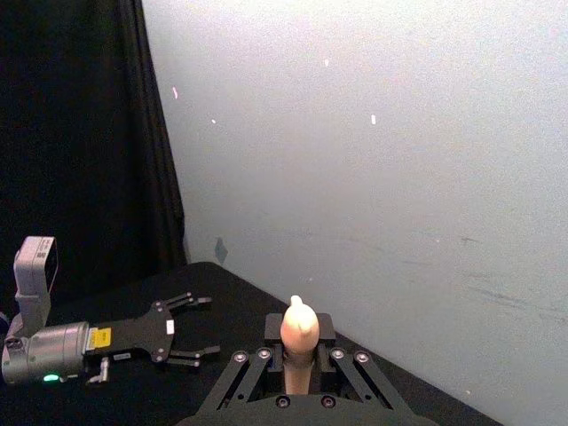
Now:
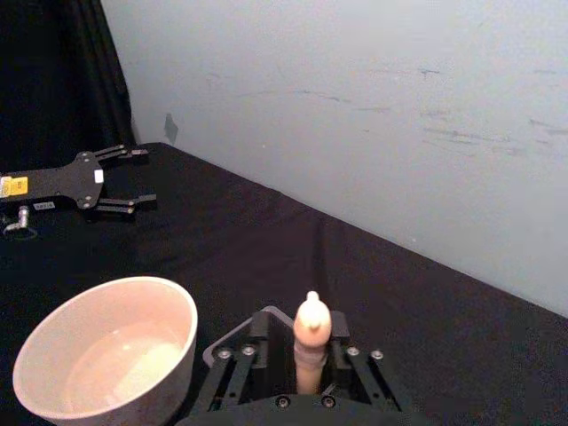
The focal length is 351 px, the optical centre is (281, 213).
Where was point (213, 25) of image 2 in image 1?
[267, 175]
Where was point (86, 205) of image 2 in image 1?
[159, 358]
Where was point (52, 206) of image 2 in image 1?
[128, 356]
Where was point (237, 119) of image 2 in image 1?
[285, 253]
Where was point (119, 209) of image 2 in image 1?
[187, 361]
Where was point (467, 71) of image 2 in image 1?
[504, 244]
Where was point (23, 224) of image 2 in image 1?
[104, 377]
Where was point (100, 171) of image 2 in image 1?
[171, 322]
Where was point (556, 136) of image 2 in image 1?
out of view
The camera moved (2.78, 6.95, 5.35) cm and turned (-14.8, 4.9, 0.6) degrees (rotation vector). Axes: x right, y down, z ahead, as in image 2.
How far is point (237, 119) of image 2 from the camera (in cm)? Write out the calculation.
Match in image 1: (285, 253)
Lens distortion: small
Corrected for the turn = (285, 253) rotated by (14.8, -4.9, -0.6) degrees = (255, 162)
Disparity in y = 162 - 119 = 43 px
Pixels from centre = 162 - 213 = -51 px
Depth = (focal length * move down - pixels from centre * move ahead) / disparity = (351 * 6.95 - (-51) * 5.35) / 43 = (2439.45 - (-272.85)) / 43 = 2712.3 / 43 = 63.1 cm
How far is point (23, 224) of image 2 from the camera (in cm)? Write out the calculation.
Match in image 1: (104, 377)
Lens distortion: small
Corrected for the turn = (104, 377) rotated by (14.8, -4.9, -0.6) degrees = (83, 283)
Disparity in x = 83 - 23 = 60 px
Pixels from centre = 83 - 281 = -198 px
Depth = (focal length * move right - pixels from centre * move ahead) / disparity = (351 * 2.78 - (-198) * 5.35) / 60 = (975.78 - (-1059.3)) / 60 = 2035.08 / 60 = 33.9 cm
